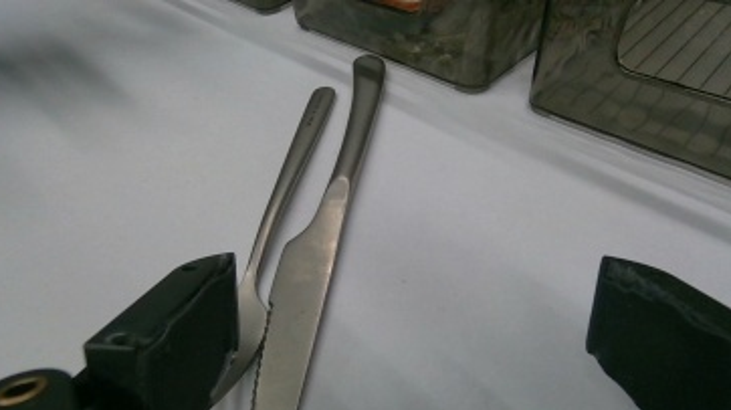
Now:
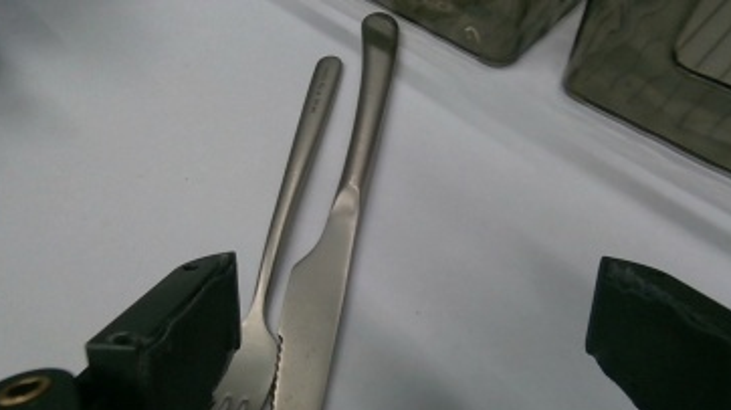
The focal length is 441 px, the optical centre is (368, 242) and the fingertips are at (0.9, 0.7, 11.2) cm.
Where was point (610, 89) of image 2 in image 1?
[572, 105]
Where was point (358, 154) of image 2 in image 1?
[348, 154]
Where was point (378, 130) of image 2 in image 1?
[367, 138]
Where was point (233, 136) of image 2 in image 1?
[234, 147]
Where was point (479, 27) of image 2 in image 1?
[454, 58]
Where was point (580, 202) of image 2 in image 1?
[552, 191]
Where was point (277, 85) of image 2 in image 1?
[276, 109]
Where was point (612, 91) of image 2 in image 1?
[574, 106]
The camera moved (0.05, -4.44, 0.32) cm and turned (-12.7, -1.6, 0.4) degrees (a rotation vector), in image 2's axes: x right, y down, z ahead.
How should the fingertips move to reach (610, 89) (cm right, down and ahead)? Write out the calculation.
In image 1: (572, 105)
Lens distortion: small
With the camera's turn undone = (572, 105) rotated by (12.7, 1.6, -0.4) degrees = (608, -17)
Parallax in y = -17 − 89 = -106 px
Pixels from centre = -17 − 242 = -259 px
Depth = (focal length × move down − pixels from centre × move ahead) / parallax = (441 × (-4.44) − (-259) × 0.32) / (-106) = (-1958.04 − (-82.88)) / (-106) = -1875.16 / (-106) = 17.7 cm
Right of the camera = (x − centre x) × depth / focal length = (610 − 368) × 17.7 / 441 = 9.7 cm
Down from the camera = (y − centre y) × depth / focal length = (89 − 242) × 17.7 / 441 = -6.1 cm
Offset = (right, down, depth) − fingertips = (9.7, -6.1, 17.7) − (0.9, 0.7, 11.2) = (8.8, -6.8, 6.5) cm
Between the fingers? no
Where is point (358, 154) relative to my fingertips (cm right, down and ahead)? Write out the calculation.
In image 1: (348, 154)
Lens distortion: small
With the camera's turn undone = (348, 154) rotated by (12.7, 1.6, -0.4) degrees = (358, 46)
Parallax in y = 46 − 154 = -108 px
Pixels from centre = 46 − 242 = -196 px
Depth = (focal length × move down − pixels from centre × move ahead) / parallax = (441 × (-4.44) − (-196) × 0.32) / (-108) = (-1958.04 − (-62.72)) / (-108) = -1895.32 / (-108) = 17.5 cm
Right of the camera = (x − centre x) × depth / focal length = (358 − 368) × 17.5 / 441 = -0.4 cm
Down from the camera = (y − centre y) × depth / focal length = (154 − 242) × 17.5 / 441 = -3.5 cm
Offset = (right, down, depth) − fingertips = (-0.4, -3.5, 17.5) − (0.9, 0.7, 11.2) = (-1.3, -4.2, 6.3) cm
Between the fingers? no
